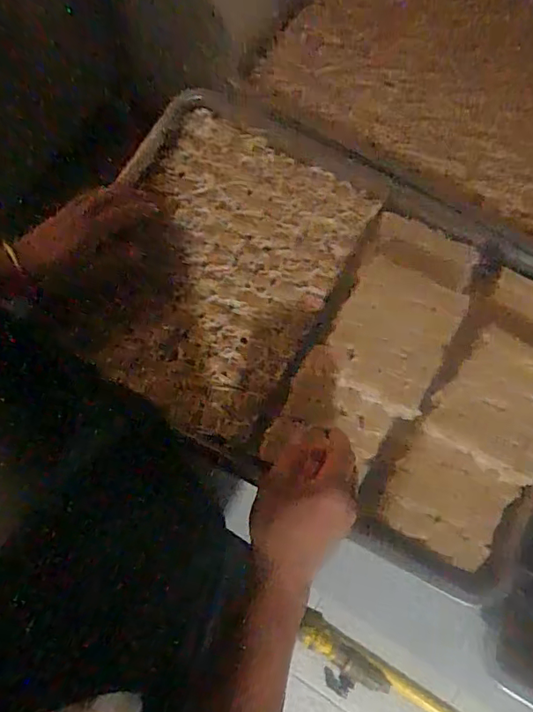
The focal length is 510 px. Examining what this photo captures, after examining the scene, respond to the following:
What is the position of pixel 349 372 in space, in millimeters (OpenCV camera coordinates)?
(91, 18, 562)

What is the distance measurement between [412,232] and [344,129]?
170 millimetres

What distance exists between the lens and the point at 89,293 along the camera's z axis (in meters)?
0.588

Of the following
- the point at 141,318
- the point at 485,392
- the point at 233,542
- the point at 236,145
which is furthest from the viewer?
the point at 236,145

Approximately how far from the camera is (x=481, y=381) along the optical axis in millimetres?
547

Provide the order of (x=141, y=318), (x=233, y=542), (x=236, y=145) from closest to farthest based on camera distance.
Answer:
(x=233, y=542)
(x=141, y=318)
(x=236, y=145)

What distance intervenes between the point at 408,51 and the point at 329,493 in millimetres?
601

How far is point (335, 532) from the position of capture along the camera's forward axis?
1.384 ft

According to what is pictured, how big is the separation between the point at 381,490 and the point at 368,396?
10.7 centimetres

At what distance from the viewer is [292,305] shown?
0.609 m

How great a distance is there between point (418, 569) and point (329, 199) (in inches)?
17.34

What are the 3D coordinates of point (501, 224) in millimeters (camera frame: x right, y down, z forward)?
(288, -161, 626)

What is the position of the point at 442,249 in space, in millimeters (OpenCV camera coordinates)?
(212, -127, 617)

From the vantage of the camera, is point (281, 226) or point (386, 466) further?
point (281, 226)

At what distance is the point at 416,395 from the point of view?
55.0 centimetres

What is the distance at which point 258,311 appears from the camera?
1.999 feet

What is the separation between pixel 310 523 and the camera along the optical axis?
0.421 m

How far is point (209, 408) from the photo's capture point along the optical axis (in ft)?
1.881

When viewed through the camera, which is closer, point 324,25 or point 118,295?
point 118,295

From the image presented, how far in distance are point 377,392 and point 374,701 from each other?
42.33 inches

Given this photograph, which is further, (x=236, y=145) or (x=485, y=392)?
(x=236, y=145)

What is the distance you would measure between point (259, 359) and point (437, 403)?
202 mm

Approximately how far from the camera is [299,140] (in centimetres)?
66.8
